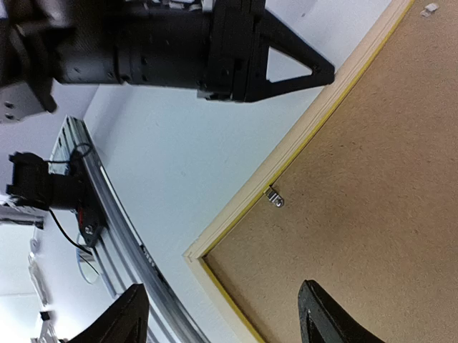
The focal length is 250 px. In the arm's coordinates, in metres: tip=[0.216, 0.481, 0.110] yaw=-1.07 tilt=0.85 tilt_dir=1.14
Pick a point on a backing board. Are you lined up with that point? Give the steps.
Backing board: at (372, 164)
Going straight down, the gripper lands at: (301, 256)
Gap right in the picture: about 0.063 m
Gap up in the picture: about 0.068 m
Picture right, in the arm's axes = (cos(yaw), sin(yaw)) = (cos(-1.07), sin(-1.07)) = (0.480, -0.877)
Picture up, in the arm's axes = (-sin(yaw), cos(yaw)) = (0.877, 0.480)
Move = gap right * picture right + gap up * picture up = 0.063 * (0.480, -0.877) + 0.068 * (0.877, 0.480) = (0.090, -0.023) m
New position = tip + move = (0.216, 0.481) + (0.090, -0.023) = (0.306, 0.458) m
Distance to move = sqrt(0.090^2 + (-0.023)^2) = 0.093 m
Lined up (within 0.02 m)? 0.093 >= 0.02, so no
